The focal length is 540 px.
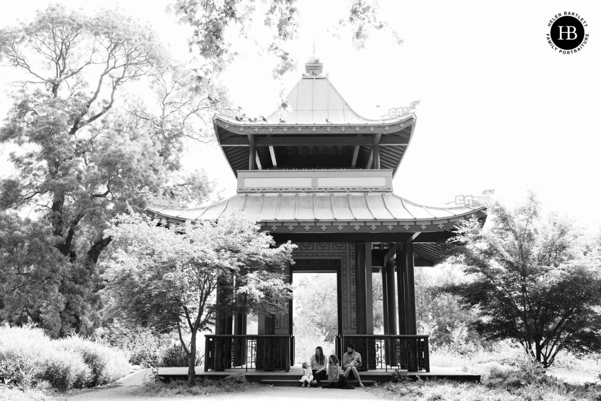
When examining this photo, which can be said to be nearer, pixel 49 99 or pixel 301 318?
pixel 49 99

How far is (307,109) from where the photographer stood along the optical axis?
17.1 m

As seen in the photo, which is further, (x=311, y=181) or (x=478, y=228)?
(x=311, y=181)

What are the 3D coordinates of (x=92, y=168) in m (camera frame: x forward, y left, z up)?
(24.25, 9.30, 1.44)

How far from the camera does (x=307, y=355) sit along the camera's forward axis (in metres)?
21.3

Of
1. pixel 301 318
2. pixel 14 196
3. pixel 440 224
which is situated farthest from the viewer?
pixel 301 318

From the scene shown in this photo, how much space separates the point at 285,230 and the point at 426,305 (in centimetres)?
2308

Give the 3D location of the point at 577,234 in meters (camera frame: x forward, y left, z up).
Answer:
(12.06, -6.17, -0.75)

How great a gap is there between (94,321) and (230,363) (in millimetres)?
11451

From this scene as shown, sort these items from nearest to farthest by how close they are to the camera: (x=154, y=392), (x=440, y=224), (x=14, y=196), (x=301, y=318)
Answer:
(x=154, y=392)
(x=440, y=224)
(x=14, y=196)
(x=301, y=318)

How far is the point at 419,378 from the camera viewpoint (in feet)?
41.3

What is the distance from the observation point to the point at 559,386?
10.7 meters

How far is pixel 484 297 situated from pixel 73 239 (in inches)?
732

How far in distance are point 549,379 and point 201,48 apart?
9095 mm

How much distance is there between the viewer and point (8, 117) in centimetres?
2405

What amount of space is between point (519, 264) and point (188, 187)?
18886 millimetres

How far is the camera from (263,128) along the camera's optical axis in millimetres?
15195

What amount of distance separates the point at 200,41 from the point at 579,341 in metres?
10.3

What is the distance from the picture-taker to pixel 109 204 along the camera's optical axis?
2400 cm

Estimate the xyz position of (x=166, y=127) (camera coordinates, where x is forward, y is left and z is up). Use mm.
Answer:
(28000, 6932, 3764)

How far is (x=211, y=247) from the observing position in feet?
36.9

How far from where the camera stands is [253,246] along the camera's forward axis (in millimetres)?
11617

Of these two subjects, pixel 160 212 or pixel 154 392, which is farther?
pixel 160 212
